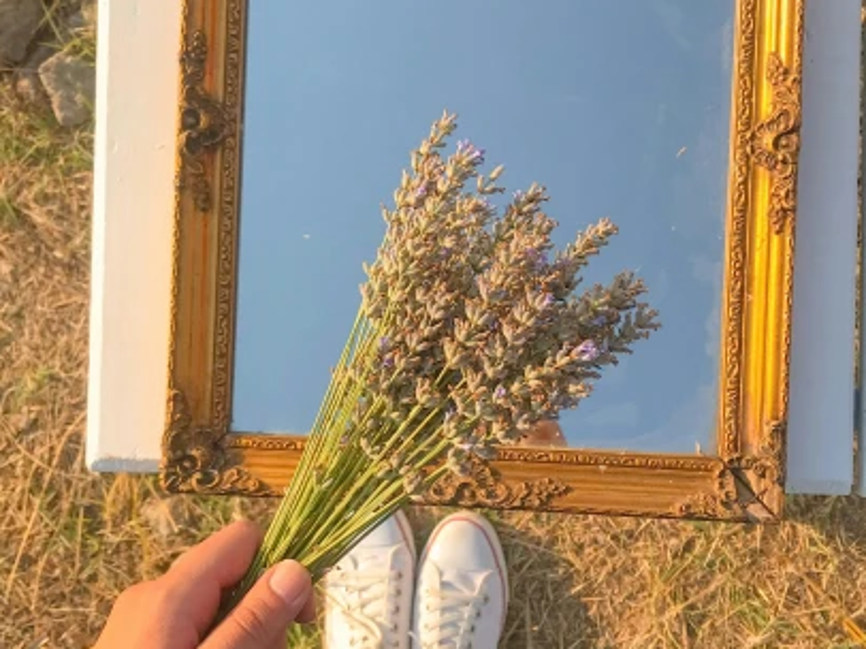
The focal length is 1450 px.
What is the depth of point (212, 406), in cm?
109.3
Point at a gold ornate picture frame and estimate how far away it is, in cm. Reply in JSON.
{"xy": [751, 116], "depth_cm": 107.0}
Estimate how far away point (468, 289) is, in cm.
81.6
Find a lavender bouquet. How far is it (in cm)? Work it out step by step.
Pixel: (451, 349)
Edges: (246, 588), (544, 191)
Size in the image = √((544 - 246)² + (588 - 191)²) = 496 px
Physical size ≈ 27.7 cm
Distance from the camera = focal length × physical size / size in the image = 1450 × 27.7 / 496 = 81.0 cm
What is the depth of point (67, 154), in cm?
139.4
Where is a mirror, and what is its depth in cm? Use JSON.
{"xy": [540, 65], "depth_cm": 109.8}
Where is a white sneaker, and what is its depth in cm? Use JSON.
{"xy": [459, 607], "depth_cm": 133.9}
